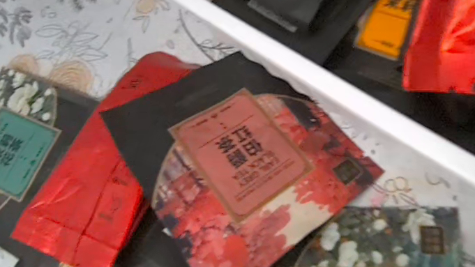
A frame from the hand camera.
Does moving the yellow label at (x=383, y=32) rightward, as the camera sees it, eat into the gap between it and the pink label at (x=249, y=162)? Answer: no
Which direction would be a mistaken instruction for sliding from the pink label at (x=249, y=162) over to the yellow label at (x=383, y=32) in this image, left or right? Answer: left
